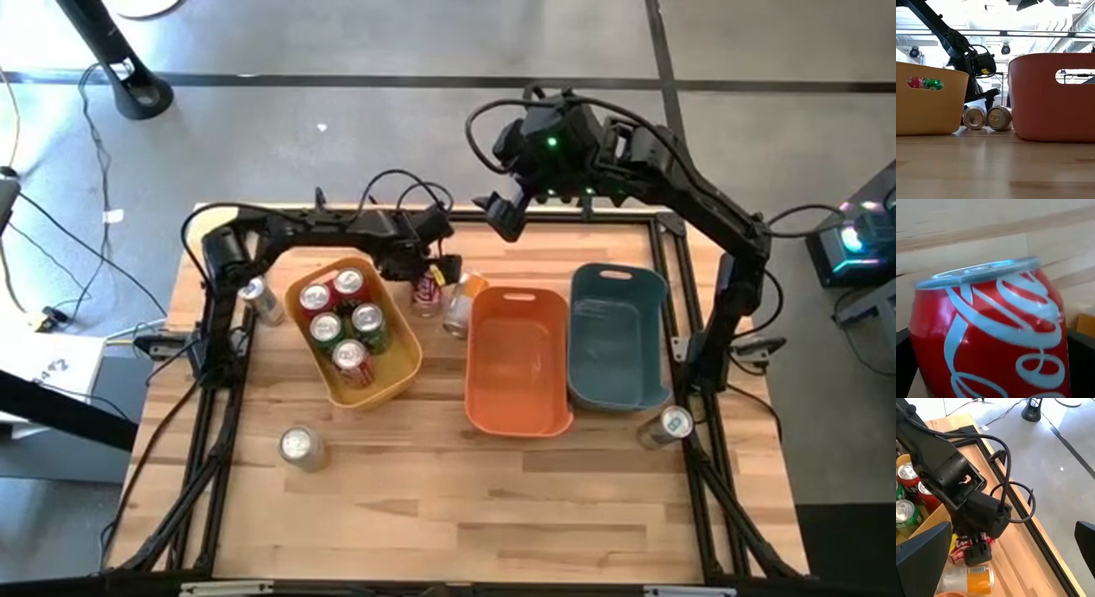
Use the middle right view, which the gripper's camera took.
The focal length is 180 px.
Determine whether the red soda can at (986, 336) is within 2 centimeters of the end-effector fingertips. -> No.
